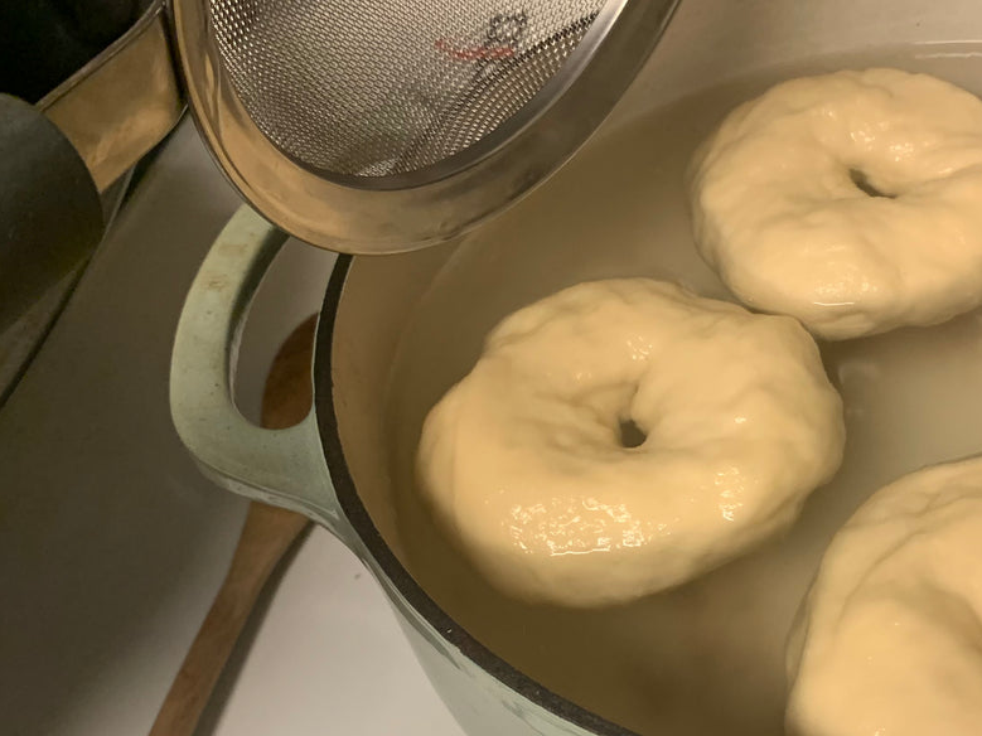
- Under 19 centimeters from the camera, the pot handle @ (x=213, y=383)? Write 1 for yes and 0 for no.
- 0
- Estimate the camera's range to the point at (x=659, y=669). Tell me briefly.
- The camera is 38.4 centimeters from the point at (x=659, y=669).
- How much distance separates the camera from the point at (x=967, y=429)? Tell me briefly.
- 42.7 centimeters from the camera.
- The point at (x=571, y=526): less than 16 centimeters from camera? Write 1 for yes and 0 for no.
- 0
